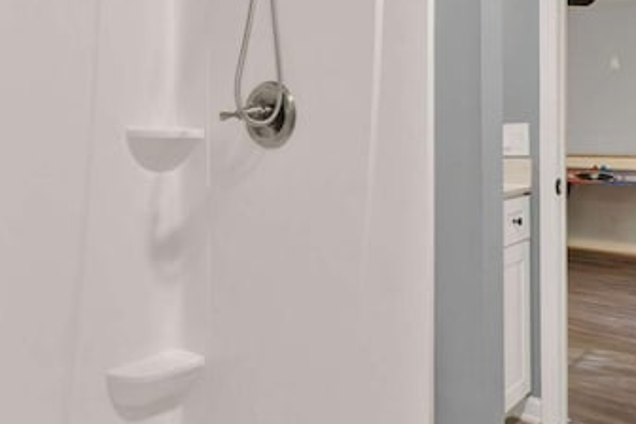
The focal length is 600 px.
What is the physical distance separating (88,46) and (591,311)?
3774 millimetres

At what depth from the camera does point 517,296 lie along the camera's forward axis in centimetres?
253

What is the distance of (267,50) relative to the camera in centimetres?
170

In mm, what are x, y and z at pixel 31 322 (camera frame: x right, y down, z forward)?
(-784, 298, 1621)

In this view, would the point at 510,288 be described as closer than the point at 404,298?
No

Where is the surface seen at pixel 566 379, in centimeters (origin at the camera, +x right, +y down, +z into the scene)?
(107, 71, 284)

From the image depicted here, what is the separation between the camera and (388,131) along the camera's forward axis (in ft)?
4.94

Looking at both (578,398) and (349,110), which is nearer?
(349,110)

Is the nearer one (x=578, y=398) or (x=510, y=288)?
(x=510, y=288)

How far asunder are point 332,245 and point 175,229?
0.61 metres

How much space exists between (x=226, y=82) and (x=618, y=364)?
8.62 ft

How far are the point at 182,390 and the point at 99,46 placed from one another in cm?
113

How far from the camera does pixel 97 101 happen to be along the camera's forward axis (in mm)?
1719

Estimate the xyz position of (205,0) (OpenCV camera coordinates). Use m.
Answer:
(-0.36, -0.68, 1.84)

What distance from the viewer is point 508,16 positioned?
2.55 m

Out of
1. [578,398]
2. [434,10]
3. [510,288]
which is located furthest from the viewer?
[578,398]

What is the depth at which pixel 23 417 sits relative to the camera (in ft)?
5.34

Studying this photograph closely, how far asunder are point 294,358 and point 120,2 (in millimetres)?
1173

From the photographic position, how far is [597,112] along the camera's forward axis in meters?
6.46

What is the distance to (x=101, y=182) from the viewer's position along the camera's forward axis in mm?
1758

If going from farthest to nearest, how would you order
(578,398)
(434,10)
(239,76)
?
(578,398) → (239,76) → (434,10)

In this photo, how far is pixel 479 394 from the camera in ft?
4.85

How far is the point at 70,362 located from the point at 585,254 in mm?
5580
